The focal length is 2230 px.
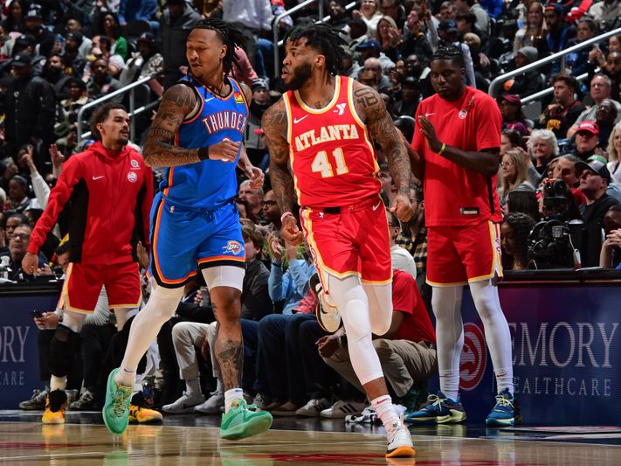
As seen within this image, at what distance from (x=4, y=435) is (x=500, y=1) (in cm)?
2047

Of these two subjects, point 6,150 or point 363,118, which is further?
point 6,150

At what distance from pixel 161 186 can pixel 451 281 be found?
2513 mm

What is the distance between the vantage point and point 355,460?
1075cm

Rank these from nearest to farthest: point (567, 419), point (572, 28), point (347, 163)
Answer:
1. point (347, 163)
2. point (567, 419)
3. point (572, 28)

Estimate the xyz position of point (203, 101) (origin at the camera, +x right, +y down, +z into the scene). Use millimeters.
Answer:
(-650, -793, 13523)

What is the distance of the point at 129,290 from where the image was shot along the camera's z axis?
55.9ft

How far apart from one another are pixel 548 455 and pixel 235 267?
2976mm

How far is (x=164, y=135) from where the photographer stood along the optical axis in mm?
13283

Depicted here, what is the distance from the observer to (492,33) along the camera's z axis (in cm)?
3216

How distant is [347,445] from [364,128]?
1.77m

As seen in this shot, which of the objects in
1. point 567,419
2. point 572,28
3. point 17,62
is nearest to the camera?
point 567,419

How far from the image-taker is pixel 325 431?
14.4 meters

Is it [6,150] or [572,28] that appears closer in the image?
[572,28]

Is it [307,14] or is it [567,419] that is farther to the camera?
[307,14]

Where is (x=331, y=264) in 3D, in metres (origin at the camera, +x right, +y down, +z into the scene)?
(0.11, 0.17, 11.85)

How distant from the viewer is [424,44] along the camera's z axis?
29.4m

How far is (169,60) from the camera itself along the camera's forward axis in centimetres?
2917

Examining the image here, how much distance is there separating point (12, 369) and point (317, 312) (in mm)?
9451

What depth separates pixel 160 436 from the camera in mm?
13993

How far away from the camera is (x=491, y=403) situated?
16.3 meters

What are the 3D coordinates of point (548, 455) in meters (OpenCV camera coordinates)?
(1.18, 1.11, 11.10)

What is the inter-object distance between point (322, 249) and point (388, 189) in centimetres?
722
